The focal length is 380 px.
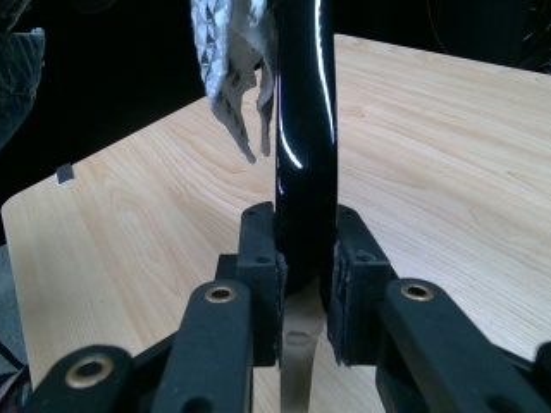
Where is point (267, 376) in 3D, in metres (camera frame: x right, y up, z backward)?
(-0.005, -0.112, -0.246)

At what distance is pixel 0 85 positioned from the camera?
0.221 metres

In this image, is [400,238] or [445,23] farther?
[445,23]

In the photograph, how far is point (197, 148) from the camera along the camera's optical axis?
0.477 m

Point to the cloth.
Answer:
(233, 42)

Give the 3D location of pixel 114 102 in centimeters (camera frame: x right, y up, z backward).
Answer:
(-41.6, 26.9, -95.3)

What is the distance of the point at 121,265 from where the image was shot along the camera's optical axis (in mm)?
349

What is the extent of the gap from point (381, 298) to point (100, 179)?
0.467 m

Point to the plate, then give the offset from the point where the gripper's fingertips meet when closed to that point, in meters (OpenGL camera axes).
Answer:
(305, 129), offset (0.000, 0.023, 0.032)

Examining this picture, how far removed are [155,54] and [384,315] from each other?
102.1 cm

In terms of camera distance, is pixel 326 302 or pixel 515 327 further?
pixel 515 327

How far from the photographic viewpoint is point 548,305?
9.59 inches

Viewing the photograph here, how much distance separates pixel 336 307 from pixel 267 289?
0.060 ft

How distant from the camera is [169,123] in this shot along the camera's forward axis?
54.6 centimetres

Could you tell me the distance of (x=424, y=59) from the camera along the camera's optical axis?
1.733 feet

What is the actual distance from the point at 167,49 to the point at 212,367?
3.391 feet

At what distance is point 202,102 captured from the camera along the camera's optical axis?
1.895ft

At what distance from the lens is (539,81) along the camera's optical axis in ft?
1.412

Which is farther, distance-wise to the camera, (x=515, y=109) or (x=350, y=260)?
(x=515, y=109)
